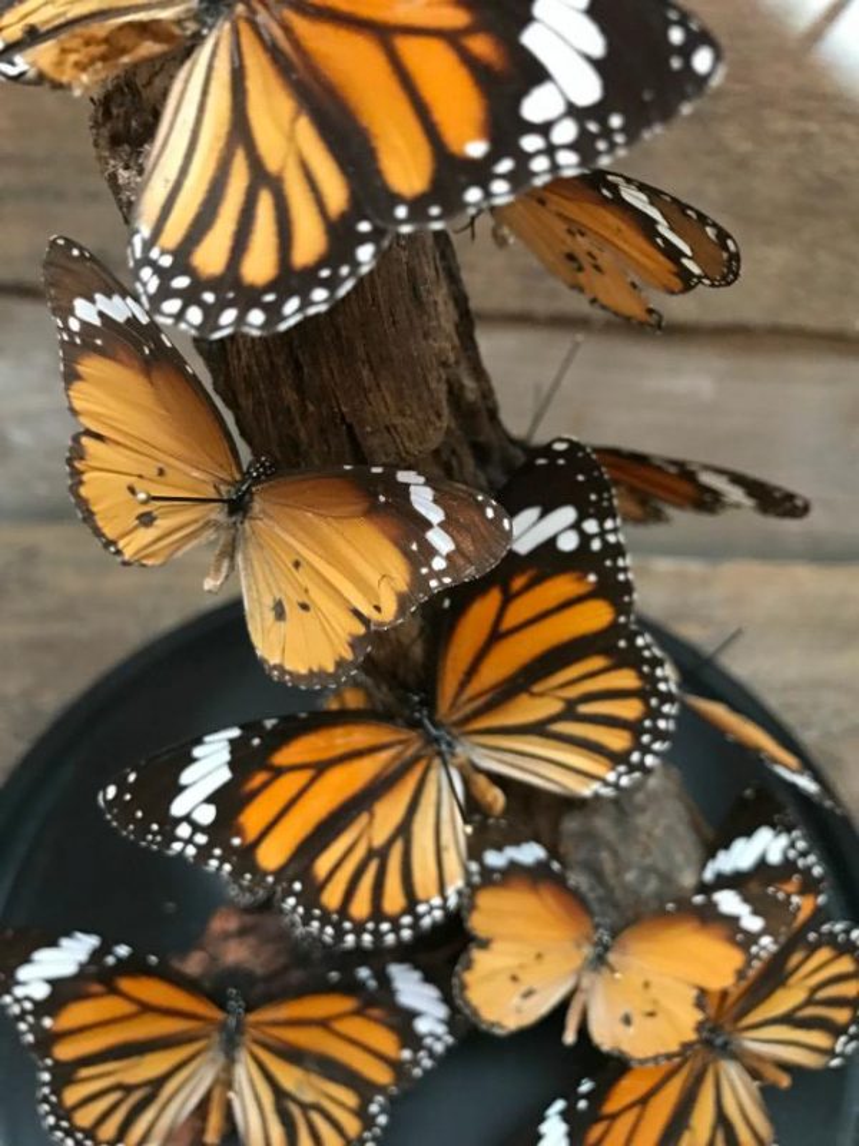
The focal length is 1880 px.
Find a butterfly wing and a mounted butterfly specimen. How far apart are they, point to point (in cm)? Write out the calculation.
Butterfly wing: pixel (311, 822), depth: about 25.0 cm
Mounted butterfly specimen: pixel (433, 739), depth: about 25.8 cm
Offset across the image: about 1.9 cm
Depth offset = 25.8 - 25.0 = 0.8 cm
Straight-line distance = sqrt(offset across the image^2 + depth offset^2) = sqrt(1.9^2 + 0.8^2) = 2.1 cm
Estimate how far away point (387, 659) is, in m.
0.274
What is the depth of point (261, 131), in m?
0.182
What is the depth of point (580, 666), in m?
0.254
